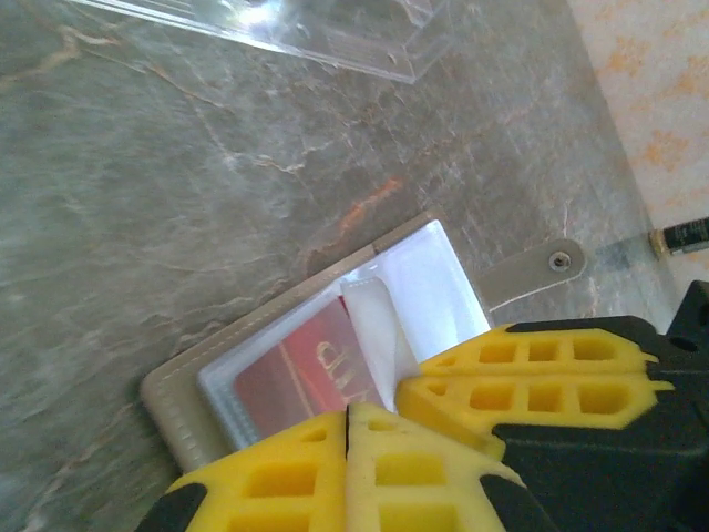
Checking the red credit card at (297, 376) against the card holder at (178, 402), the farther from the camera turns out to be the red credit card.
Relative to the camera, the spot at pixel (246, 233) sits at a depth of 14.3 centimeters.
The depth at the spot at pixel (182, 61) is 14.3 centimeters.
Measured point to point, the red credit card at (297, 376) and the spot at pixel (182, 61) are 11.0 centimeters apart.
